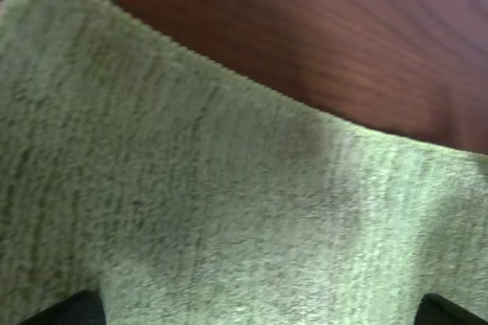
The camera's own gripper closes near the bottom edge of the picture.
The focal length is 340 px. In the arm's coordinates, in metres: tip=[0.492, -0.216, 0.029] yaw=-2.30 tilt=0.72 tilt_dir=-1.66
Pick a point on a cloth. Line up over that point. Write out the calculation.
Cloth: pixel (263, 224)
Spot straight below the gripper: (204, 280)
Error right in the picture ≈ 0.024 m
Error up in the picture ≈ 0.018 m
Picture right, in the arm's axes = (cos(yaw), sin(yaw)) = (cos(-2.30), sin(-2.30)) = (-0.666, -0.746)
Picture up, in the arm's axes = (-sin(yaw), cos(yaw)) = (0.746, -0.666)
Move = error right × picture right + error up × picture up = 0.024 × (-0.666, -0.746) + 0.018 × (0.746, -0.666) = (-0.003, -0.030) m
Target = tip + move = (0.492, -0.216) + (-0.003, -0.030) = (0.489, -0.246) m
Distance to move = √((-0.003)² + (-0.030)²) = 0.030 m
Lined up already (within 0.02 m)? 0.030 ≥ 0.02, so no
